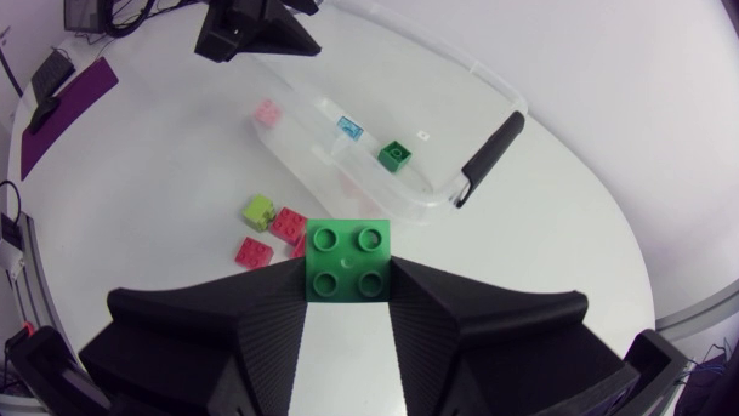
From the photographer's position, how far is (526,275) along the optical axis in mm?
336

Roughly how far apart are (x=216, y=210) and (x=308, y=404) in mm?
249

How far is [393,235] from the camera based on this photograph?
0.33 m

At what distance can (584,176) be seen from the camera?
1.524 feet

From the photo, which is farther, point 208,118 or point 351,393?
point 208,118

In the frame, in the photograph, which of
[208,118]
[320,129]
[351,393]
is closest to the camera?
[320,129]

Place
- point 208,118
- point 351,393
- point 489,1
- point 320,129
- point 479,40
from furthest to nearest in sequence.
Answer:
point 479,40 > point 489,1 > point 208,118 > point 351,393 > point 320,129

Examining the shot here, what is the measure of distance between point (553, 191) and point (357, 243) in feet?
1.54

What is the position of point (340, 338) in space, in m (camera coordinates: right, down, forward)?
(-0.029, 0.138, 0.267)

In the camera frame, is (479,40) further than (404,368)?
Yes

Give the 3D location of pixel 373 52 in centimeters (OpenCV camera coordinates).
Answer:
(0.7, -19.8, 31.4)

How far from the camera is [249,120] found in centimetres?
37.2

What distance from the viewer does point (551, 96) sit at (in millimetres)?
459

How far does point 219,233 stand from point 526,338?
0.32 meters

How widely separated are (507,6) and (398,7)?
262 mm

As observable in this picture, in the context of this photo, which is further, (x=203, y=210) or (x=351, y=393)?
(x=203, y=210)

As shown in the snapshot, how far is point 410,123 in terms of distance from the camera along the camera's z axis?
0.42m

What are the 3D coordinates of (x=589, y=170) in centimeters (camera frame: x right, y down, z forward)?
(50.4, -7.4, 47.9)

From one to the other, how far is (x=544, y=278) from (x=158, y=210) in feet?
1.78

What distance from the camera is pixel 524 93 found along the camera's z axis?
1.637 ft

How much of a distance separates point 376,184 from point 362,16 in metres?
0.26

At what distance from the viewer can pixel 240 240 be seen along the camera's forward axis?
0.29 metres

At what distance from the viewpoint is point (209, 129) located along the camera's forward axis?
353 millimetres
